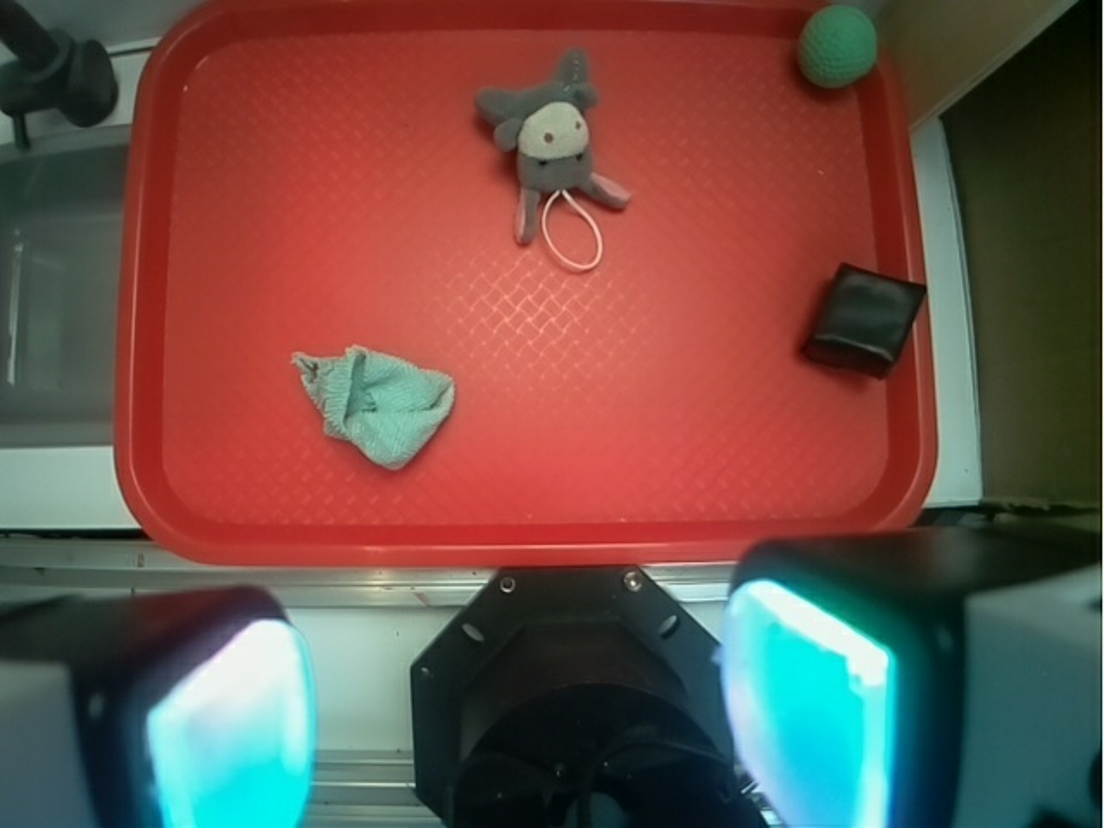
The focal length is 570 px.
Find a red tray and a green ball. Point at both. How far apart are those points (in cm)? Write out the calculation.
Red tray: pixel (520, 526), depth ≈ 28.8 cm
Green ball: pixel (837, 43), depth ≈ 27.6 cm
Offset in the image plane ≈ 29.9 cm
Depth offset = 28.8 - 27.6 = 1.2 cm
Total distance = √(offset in the image plane² + depth offset²) = √(29.9² + 1.2²) = 29.9 cm
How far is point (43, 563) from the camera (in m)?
0.297
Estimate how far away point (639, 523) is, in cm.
28.9
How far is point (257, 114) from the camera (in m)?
0.303
